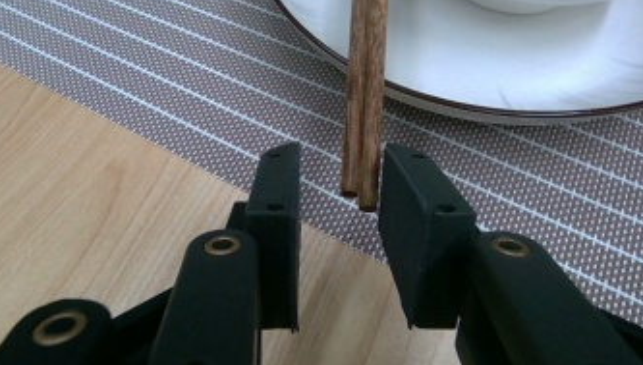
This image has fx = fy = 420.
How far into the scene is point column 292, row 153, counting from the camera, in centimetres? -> Somewhere near 9.9 cm.
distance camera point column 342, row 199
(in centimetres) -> 14.1 cm, roughly.
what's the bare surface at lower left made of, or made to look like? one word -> wood
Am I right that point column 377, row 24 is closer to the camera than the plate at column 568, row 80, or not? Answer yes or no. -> Yes
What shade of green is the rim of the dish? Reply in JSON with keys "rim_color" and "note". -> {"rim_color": "dark brown", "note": "the rim isn't green"}
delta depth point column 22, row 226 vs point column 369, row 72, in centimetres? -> Around 3.5 cm, I think.
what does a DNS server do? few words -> translates domain names to IP addresses
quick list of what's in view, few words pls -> chopsticks, white dish, woven placemat, wood surface, black gripper
